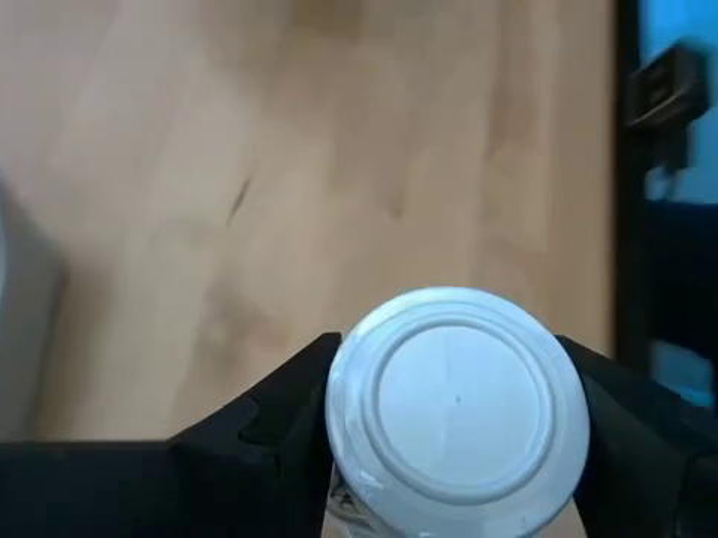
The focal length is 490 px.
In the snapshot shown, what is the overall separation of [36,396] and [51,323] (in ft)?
0.111

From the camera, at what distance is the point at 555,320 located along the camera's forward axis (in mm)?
283

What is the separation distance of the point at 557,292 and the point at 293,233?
161mm

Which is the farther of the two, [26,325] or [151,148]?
[151,148]

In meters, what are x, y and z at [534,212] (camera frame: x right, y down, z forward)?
(0.112, -0.036, 0.303)

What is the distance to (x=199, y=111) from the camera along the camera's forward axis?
0.283 m

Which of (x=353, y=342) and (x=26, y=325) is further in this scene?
(x=26, y=325)

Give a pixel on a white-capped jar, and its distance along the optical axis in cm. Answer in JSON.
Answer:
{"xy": [456, 410], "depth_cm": 7.6}

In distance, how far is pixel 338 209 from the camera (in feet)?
0.918

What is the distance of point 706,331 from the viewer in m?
0.298

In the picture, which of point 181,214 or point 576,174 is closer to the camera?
point 181,214

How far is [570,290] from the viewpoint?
0.955 ft

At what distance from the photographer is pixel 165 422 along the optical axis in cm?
23.3

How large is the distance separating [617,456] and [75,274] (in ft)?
0.826

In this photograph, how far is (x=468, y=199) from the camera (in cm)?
29.7

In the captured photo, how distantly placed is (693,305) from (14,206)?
36.9 centimetres

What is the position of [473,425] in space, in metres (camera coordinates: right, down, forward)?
(0.018, 0.024, 0.075)

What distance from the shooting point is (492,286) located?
0.283 meters
